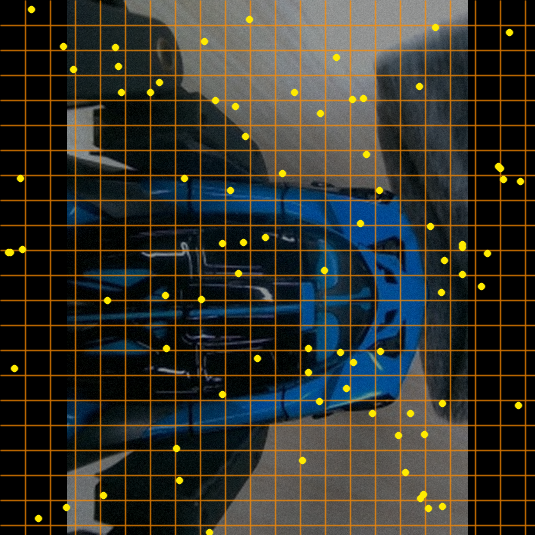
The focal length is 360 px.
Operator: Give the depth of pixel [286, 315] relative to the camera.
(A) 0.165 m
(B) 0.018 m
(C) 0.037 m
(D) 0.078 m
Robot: (D) 0.078 m
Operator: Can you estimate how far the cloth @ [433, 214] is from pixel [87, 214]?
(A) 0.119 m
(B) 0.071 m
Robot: (A) 0.119 m
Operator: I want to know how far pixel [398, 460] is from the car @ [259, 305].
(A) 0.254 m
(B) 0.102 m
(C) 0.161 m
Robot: (A) 0.254 m
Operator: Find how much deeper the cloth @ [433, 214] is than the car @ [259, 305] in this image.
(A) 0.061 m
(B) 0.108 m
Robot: (A) 0.061 m
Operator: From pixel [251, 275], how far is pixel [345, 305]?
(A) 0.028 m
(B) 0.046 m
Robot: (A) 0.028 m
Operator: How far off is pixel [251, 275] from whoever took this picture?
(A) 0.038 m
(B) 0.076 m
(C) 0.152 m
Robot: (B) 0.076 m
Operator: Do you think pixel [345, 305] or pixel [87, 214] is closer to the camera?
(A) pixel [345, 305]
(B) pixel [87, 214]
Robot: (B) pixel [87, 214]
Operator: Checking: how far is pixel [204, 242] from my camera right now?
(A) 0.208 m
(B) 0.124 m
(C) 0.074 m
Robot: (C) 0.074 m
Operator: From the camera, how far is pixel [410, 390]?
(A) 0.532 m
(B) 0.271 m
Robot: (B) 0.271 m
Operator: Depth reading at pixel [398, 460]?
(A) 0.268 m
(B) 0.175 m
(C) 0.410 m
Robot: (A) 0.268 m
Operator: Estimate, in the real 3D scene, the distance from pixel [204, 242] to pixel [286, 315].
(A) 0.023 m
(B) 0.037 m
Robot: (A) 0.023 m
